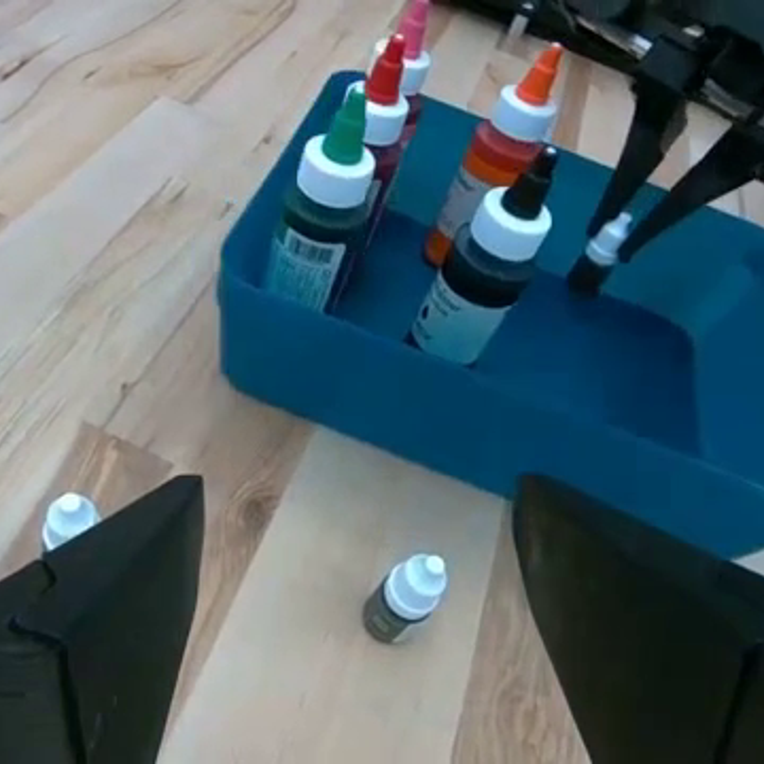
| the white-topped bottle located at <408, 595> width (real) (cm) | 2 |
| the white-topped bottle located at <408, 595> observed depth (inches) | 9 |
